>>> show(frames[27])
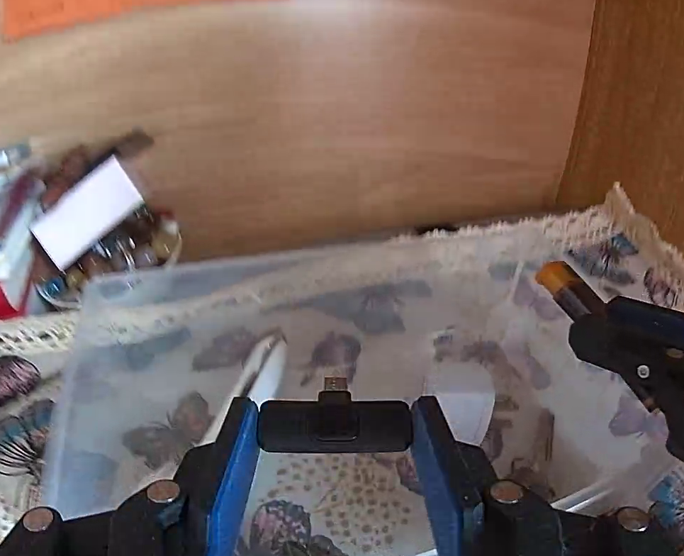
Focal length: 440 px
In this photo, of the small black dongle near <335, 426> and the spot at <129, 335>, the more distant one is the spot at <129, 335>.
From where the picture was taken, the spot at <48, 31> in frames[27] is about 21.3 centimeters away.
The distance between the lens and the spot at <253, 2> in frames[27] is 26.1 centimeters.
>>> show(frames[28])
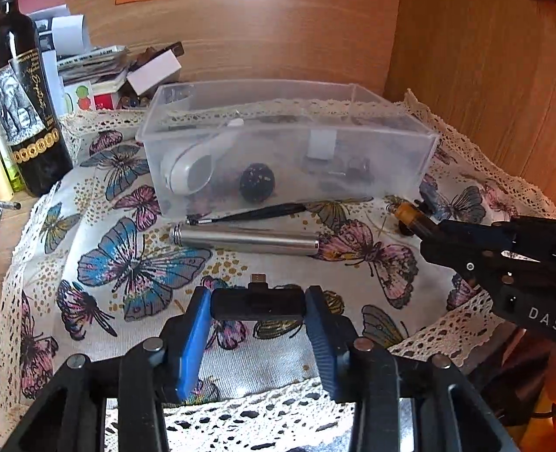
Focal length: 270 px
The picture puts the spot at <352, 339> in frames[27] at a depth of 27.3 centimeters.
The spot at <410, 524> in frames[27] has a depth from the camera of 17.4 centimeters.
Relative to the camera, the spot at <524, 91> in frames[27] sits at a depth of 37.5 centimeters.
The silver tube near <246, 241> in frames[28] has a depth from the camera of 18.2 centimeters.
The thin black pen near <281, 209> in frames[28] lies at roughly 21.5 centimeters from the camera.
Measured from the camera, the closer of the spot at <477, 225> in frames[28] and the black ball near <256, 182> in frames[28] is the spot at <477, 225> in frames[28].
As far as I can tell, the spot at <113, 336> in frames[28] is 12.3 centimeters from the camera.
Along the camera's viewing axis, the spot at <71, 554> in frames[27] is 5.8 centimeters out.
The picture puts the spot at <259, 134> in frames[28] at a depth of 17.4 centimeters.
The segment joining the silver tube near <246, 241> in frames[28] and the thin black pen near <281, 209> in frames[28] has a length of 4.7 centimeters.
